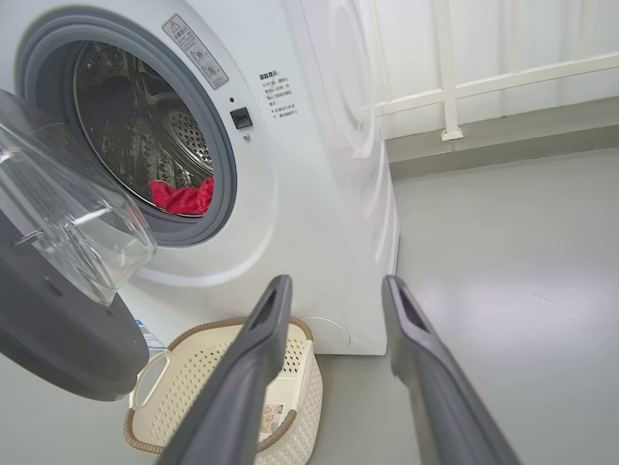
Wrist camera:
What's the as-the-crow-flies distance from the white railing at column 450, row 88 to the surface at column 217, row 109 in inches? Format: JSON
=> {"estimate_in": 34.9}
Which one is closer to the lens, the surface at column 245, row 82 or the white railing at column 450, row 88, in this image? Format: JSON
=> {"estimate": "surface at column 245, row 82"}
What is the depth value of the surface at column 589, row 147 in inches? Format: JSON
=> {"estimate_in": 35.8}
Looking at this photo, what's the depth of the surface at column 217, row 109 in inches? Format: JSON
=> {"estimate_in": 15.1}
Report the depth value at the surface at column 562, row 393. Use inches. Format: JSON
=> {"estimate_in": 17.0}
